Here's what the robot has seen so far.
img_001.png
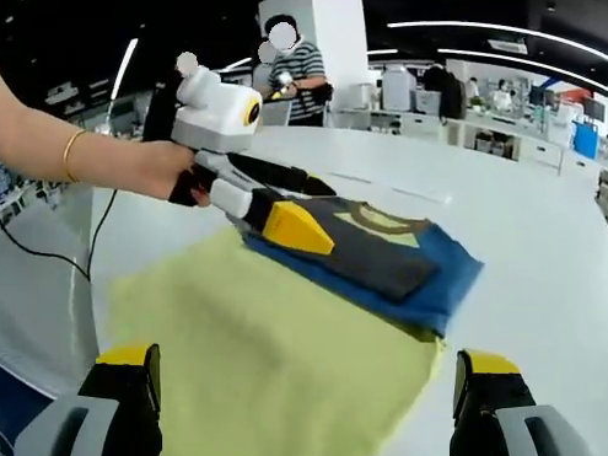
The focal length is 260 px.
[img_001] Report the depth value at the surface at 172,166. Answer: That's 209mm.
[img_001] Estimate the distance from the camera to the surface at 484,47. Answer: Around 3397mm.
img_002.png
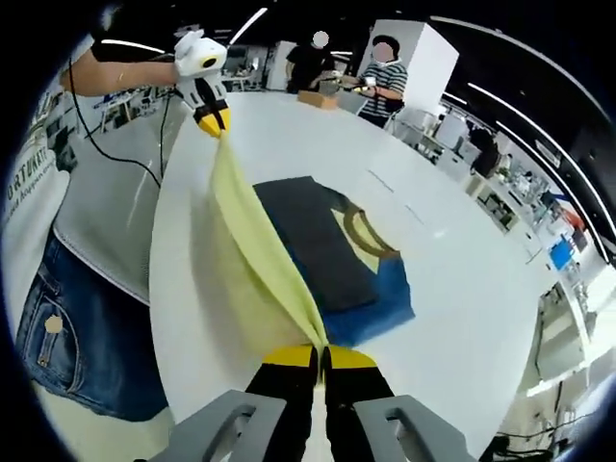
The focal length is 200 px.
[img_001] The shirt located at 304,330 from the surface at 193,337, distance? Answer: My estimate is 111mm.
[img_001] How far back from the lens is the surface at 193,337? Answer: 228mm or so.
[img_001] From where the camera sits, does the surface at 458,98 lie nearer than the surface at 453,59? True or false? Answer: true
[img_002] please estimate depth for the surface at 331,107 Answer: I'd say 1190mm.
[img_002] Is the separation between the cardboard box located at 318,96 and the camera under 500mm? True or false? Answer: false
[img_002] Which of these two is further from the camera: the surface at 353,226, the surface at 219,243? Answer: My answer is the surface at 353,226.
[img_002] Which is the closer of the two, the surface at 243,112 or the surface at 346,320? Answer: Pretty sure it's the surface at 346,320.
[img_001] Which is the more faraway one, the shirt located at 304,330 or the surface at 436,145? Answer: The surface at 436,145 is the farther one.
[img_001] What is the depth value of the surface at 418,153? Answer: 762mm.
